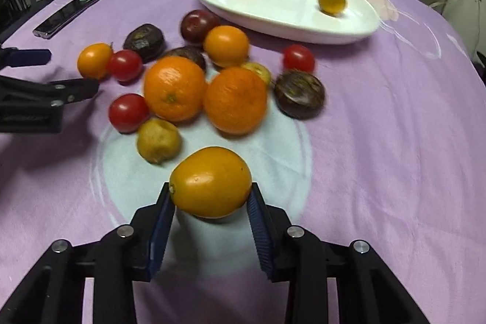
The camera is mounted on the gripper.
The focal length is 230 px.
1. When the dark plum at (198, 24) is moved to the greenish-yellow round fruit at (331, 0), does it go right or left in the photo?
Right.
2. Does moving the orange-yellow oval fruit at (210, 182) to where the greenish-yellow round fruit at (331, 0) is mean moving it farther from the camera or closer to the camera?
Farther.
3. For a robot that picked up the greenish-yellow round fruit at (331, 0), which way would it carry it to reach the orange-yellow oval fruit at (210, 182), left or right in the frame?
Left.
4. From the camera's view, to reach the purple cloth at (393, 138), which way must the orange-yellow oval fruit at (210, 182) travel horizontally?
Right.
